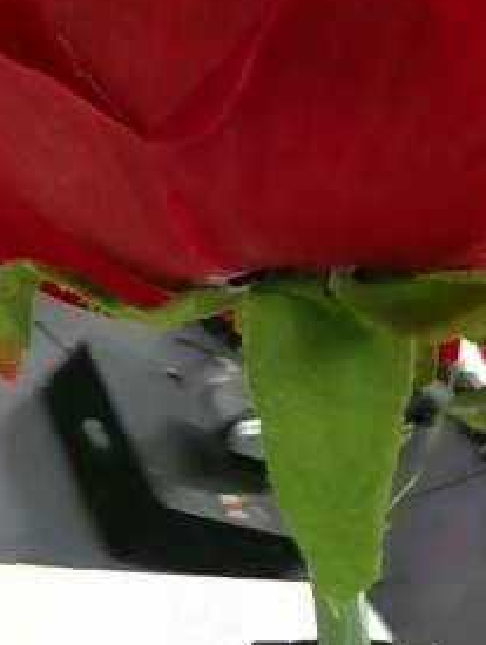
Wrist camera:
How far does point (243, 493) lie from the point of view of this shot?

2.54 meters.

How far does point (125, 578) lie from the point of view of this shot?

0.77 meters.

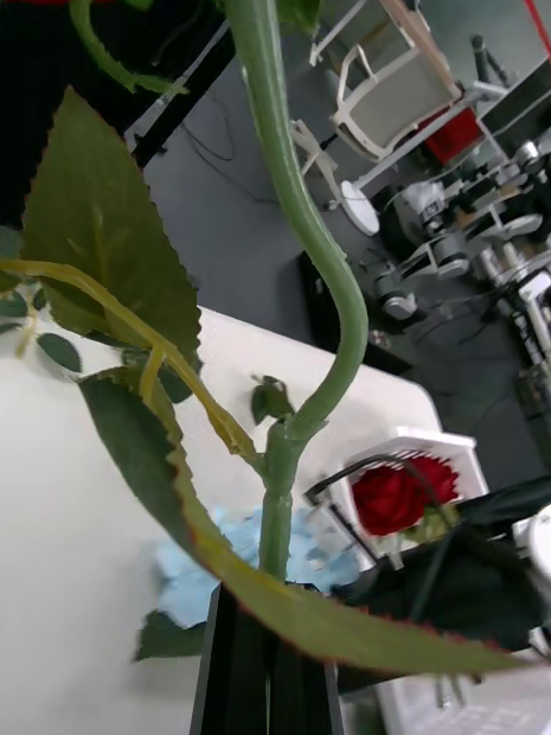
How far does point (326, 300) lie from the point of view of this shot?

2.29 meters.

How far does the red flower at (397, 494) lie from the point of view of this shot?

0.61 meters.

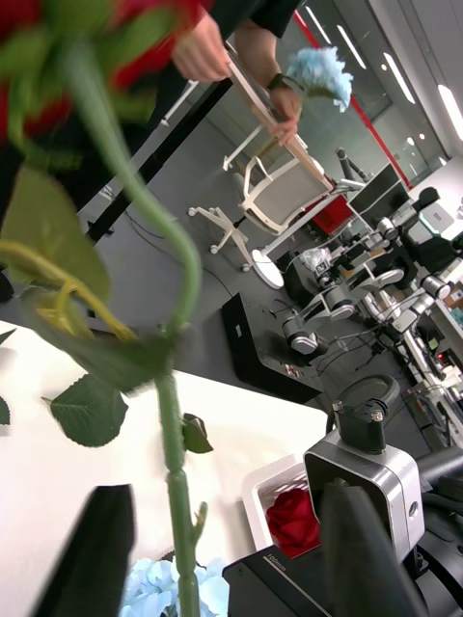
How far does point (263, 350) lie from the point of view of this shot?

2.27 meters.

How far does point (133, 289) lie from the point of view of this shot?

2.01 meters.

